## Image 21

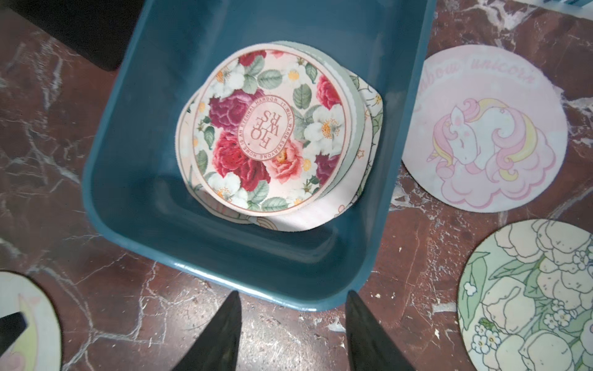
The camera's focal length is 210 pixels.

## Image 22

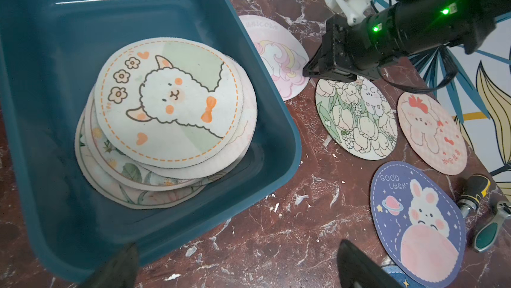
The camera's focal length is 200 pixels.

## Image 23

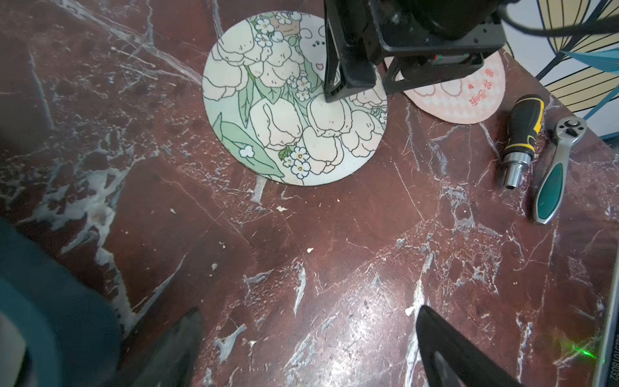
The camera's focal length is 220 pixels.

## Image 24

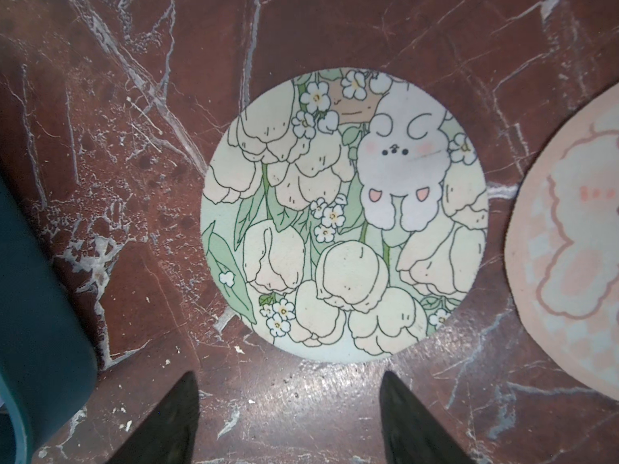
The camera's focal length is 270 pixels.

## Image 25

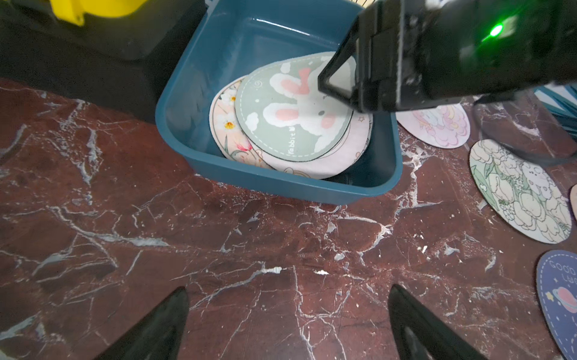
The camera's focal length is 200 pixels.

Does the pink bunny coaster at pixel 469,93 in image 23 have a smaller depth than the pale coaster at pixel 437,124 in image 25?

yep

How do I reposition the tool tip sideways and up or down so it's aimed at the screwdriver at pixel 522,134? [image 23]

right: 9.3 inches / up: 1.3 inches

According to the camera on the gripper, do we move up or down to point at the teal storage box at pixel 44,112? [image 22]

up

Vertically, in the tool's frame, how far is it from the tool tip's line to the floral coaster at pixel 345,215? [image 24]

up: 0.7 inches

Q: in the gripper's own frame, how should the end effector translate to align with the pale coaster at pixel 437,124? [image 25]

right: 10.8 inches / up: 0.2 inches

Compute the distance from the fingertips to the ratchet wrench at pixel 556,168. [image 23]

13.0 inches

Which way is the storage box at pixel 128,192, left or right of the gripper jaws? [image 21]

left

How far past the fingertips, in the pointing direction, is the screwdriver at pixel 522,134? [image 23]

7.0 inches

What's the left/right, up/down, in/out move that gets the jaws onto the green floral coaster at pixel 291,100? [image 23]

left: 0.7 inches / up: 2.7 inches / forward: 6.3 inches

